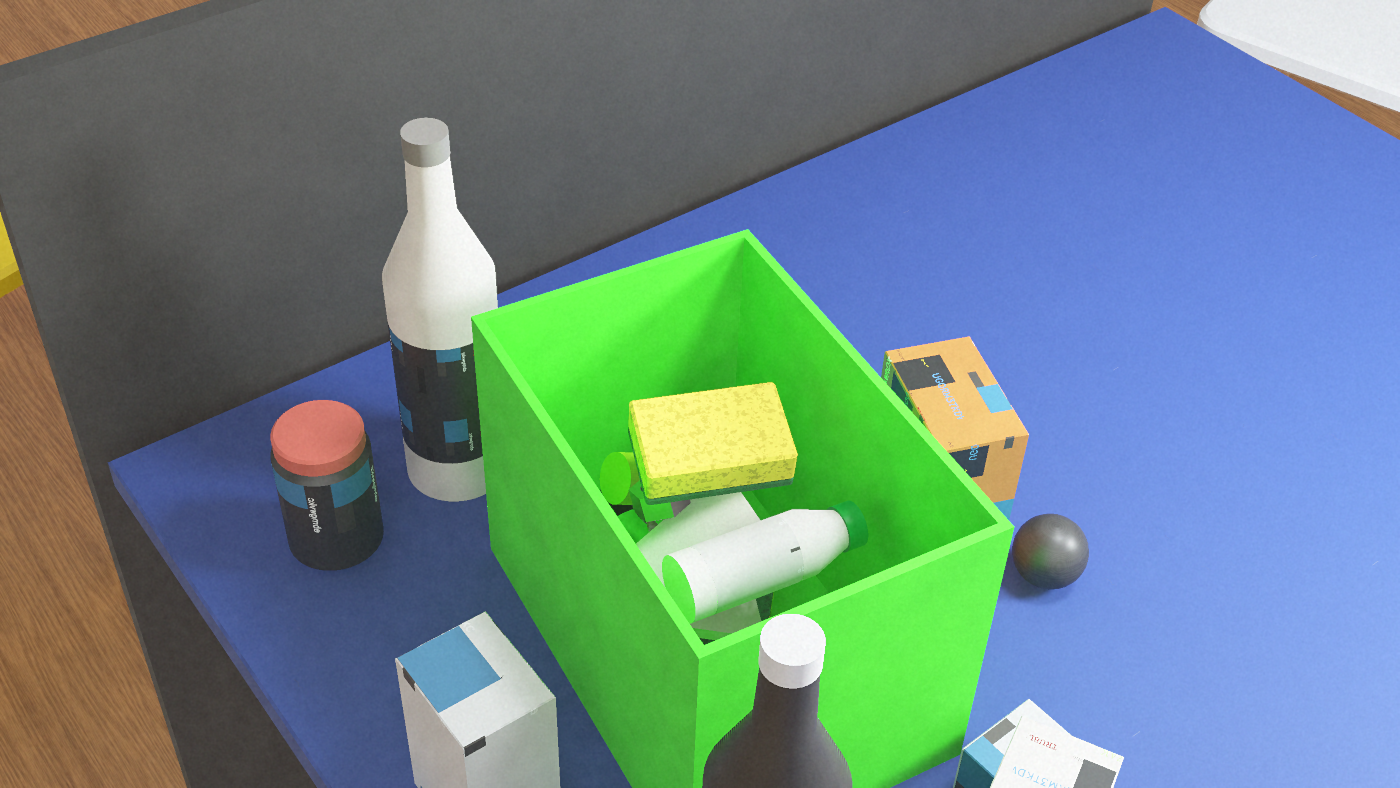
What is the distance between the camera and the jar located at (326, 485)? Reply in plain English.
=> In this image, the depth of the jar located at (326, 485) is roughly 43.7 inches.
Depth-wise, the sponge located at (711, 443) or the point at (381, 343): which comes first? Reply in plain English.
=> In the comparison between the sponge located at (711, 443) and the point at (381, 343), the closer to the camera is the sponge located at (711, 443).
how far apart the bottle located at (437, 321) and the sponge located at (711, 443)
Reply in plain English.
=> Measured point to point, the bottle located at (437, 321) and the sponge located at (711, 443) are 8.4 inches apart.
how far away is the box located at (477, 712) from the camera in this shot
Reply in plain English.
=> Along the camera's viewing axis, the box located at (477, 712) is 36.9 inches out.
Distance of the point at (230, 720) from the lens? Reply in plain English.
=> The range from the camera to the point at (230, 720) is 60.9 inches.
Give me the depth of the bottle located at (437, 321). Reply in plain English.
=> Seen from the camera, the bottle located at (437, 321) lies at a depth of 43.6 inches.
